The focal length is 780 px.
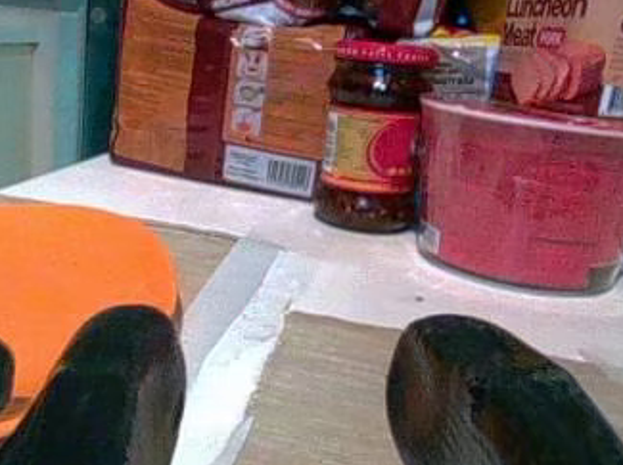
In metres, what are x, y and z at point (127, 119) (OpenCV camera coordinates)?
(-0.133, -0.081, 0.553)

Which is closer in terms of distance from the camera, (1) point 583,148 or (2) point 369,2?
(1) point 583,148

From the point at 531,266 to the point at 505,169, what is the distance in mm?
50

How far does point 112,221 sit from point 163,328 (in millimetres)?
278

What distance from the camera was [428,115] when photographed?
1.370ft

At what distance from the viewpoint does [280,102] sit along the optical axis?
1.685 ft

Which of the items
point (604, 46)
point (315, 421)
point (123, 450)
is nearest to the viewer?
point (123, 450)

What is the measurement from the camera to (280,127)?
518 mm

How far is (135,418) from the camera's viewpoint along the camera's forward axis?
0.071 meters

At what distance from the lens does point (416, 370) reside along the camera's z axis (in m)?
0.096

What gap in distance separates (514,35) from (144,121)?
0.843 ft

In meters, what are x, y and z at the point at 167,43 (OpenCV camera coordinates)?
(-0.098, -0.128, 0.526)

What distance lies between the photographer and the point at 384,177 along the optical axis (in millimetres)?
460

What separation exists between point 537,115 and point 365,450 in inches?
8.32

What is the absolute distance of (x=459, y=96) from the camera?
0.459m

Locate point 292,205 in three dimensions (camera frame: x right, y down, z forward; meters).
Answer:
(-0.014, -0.017, 0.519)

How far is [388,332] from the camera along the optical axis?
1.034ft

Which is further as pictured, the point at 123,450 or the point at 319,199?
the point at 319,199

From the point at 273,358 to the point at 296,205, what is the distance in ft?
0.829

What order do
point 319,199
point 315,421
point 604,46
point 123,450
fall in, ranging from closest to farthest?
point 123,450
point 315,421
point 604,46
point 319,199

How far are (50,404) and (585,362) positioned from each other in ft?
0.911

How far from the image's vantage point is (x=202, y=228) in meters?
0.427

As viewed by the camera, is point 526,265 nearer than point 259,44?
Yes
